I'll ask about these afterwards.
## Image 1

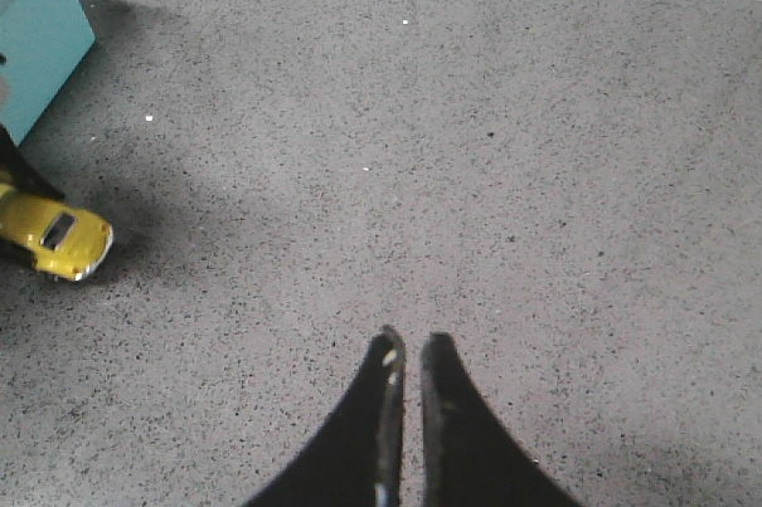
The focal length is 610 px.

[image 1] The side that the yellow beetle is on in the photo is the left.
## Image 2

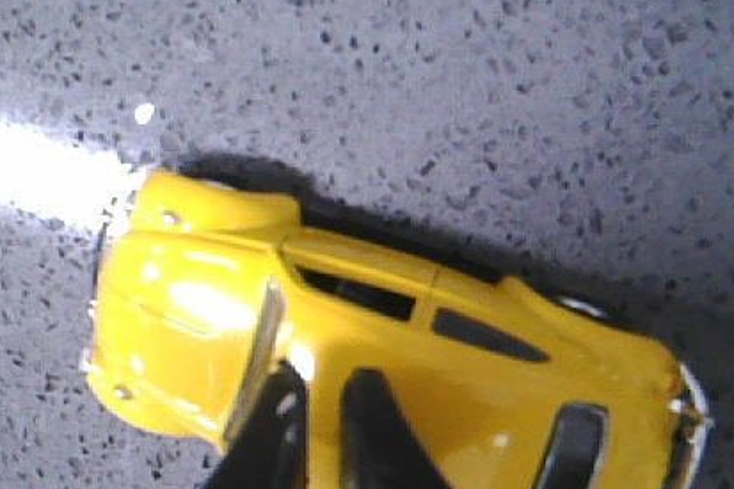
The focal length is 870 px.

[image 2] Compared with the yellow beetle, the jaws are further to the left in the image.
